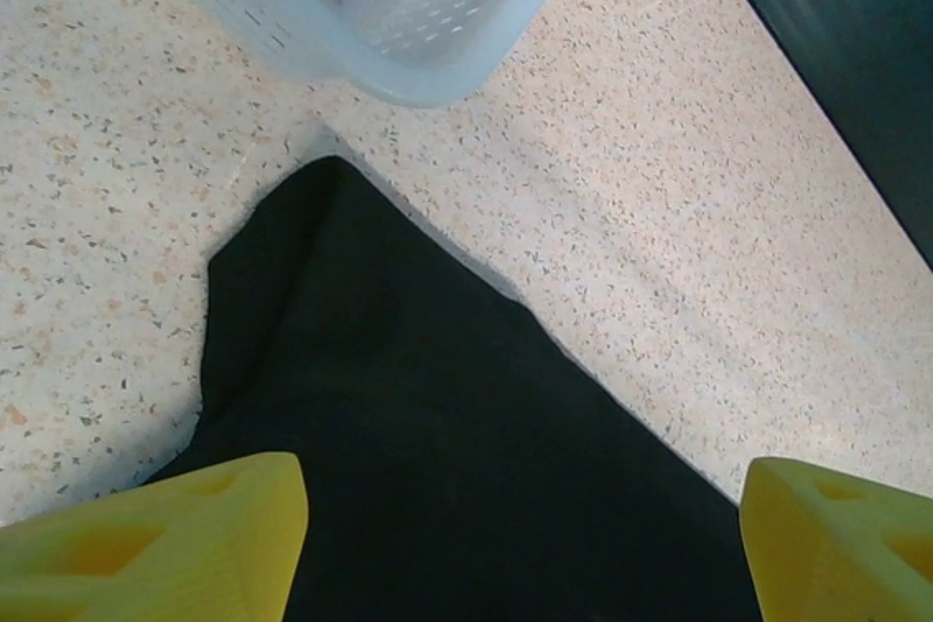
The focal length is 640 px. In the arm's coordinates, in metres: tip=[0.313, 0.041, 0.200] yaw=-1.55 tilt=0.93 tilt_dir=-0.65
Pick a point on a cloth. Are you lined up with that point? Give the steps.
Cloth: at (415, 402)
Spot straight below the gripper: (214, 425)
Error right in the image ≈ 0.082 m
Error up in the image ≈ 0.007 m
Image right, in the arm's axes = (cos(yaw), sin(yaw)) = (cos(-1.55), sin(-1.55)) = (0.021, -1.000)
Image up, in the arm's axes = (-sin(yaw), cos(yaw)) = (1.000, 0.021)
Move = error right × image right + error up × image up = 0.082 × (0.021, -1.000) + 0.007 × (1.000, 0.021) = (0.009, -0.082) m
Target = tip + move = (0.313, 0.041) + (0.009, -0.082) = (0.322, -0.041) m
Length of the move = √(0.009² + (-0.082)²) = 0.082 m
Lined up (within 0.02 m)? 0.082 ≥ 0.02, so no
